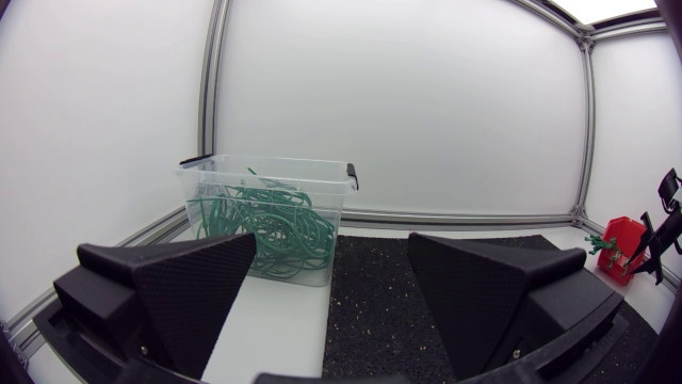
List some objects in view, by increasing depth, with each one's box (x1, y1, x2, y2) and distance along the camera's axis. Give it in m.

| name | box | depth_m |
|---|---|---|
| black speckled mat | [323, 236, 655, 384] | 0.263 |
| clear plastic bin | [177, 155, 358, 286] | 0.314 |
| green cable | [188, 178, 335, 278] | 0.329 |

